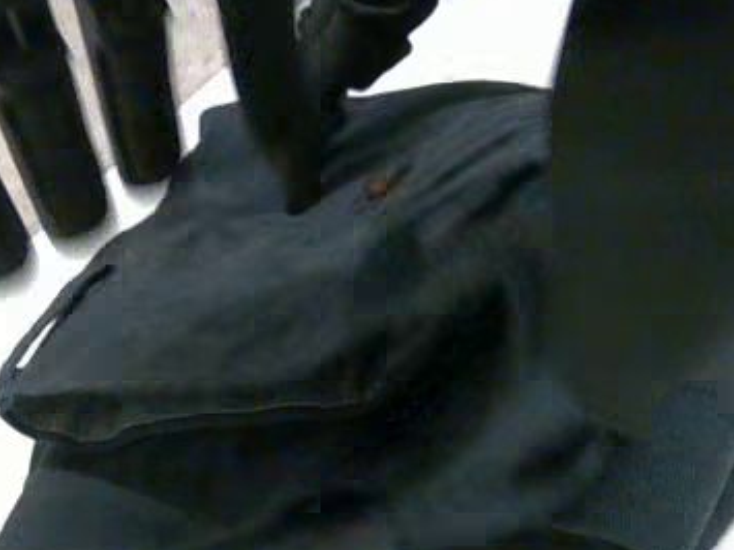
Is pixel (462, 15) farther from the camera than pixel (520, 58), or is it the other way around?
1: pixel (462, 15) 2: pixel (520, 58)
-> 1
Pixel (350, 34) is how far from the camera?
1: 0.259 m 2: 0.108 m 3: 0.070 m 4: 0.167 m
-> 1
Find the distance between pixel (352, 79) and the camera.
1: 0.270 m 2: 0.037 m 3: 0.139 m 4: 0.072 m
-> 1
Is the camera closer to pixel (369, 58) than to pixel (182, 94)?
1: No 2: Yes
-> 2
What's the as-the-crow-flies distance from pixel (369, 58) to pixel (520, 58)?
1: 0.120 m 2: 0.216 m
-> 2
